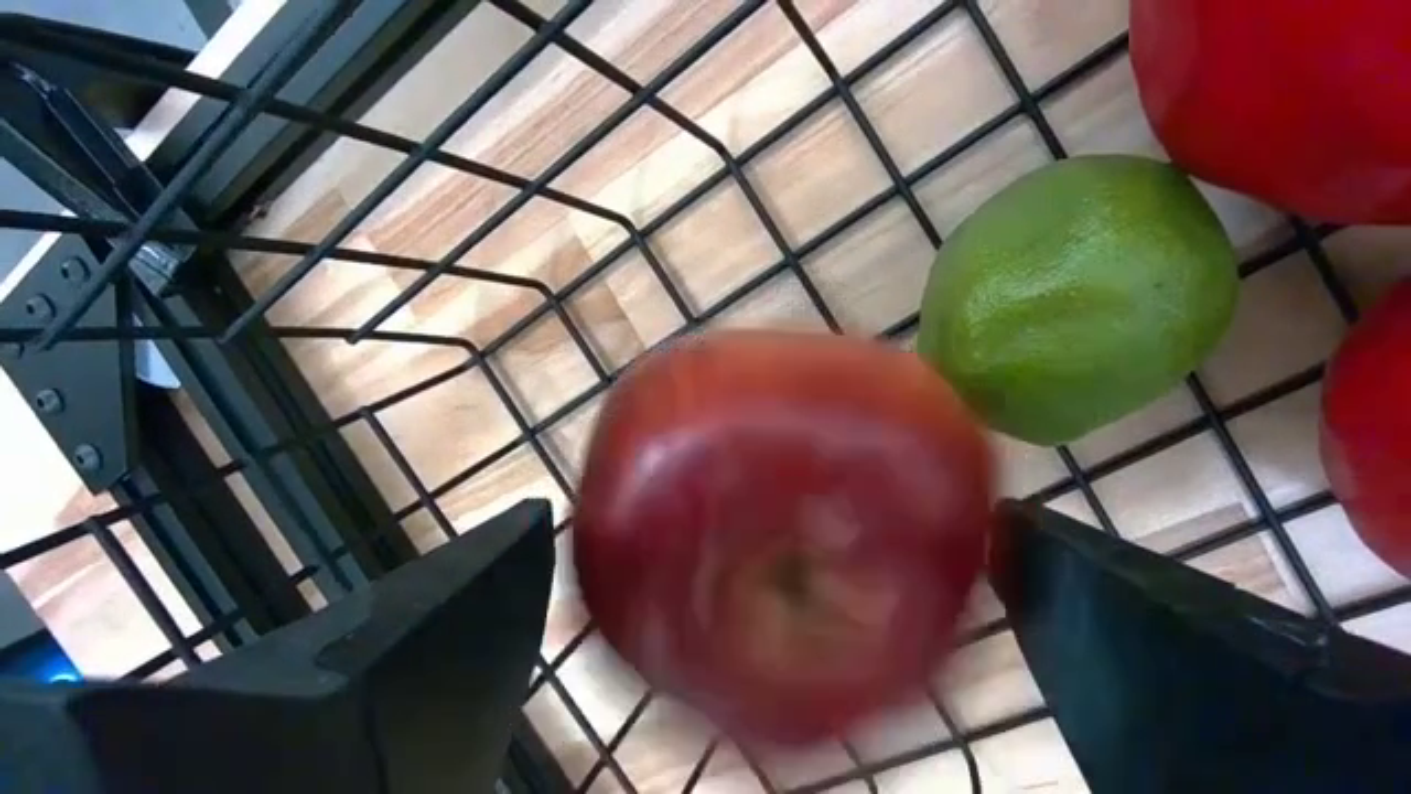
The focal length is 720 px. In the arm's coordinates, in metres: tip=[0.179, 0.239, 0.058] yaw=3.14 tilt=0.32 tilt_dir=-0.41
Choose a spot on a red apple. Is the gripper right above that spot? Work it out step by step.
Red apple: pixel (785, 530)
Spot straight below the gripper: (777, 528)
Offset right in the image ≈ 0.005 m
Offset up in the image ≈ 0.006 m
Image right, in the arm's axes = (cos(yaw), sin(yaw)) = (cos(3.14), sin(3.14)) = (-1.000, 0.002)
Image up, in the arm's axes = (-sin(yaw), cos(yaw)) = (-0.002, -1.000)
Move = offset right * image right + offset up * image up = 0.005 * (-1.000, 0.002) + 0.006 * (-0.002, -1.000) = (-0.005, -0.006) m
Target = tip + move = (0.179, 0.239) + (-0.005, -0.006) = (0.174, 0.233) m
Length of the move = sqrt((-0.005)^2 + (-0.006)^2) = 0.008 m
Lined up (within 0.02 m)? 0.008 < 0.02, so yes
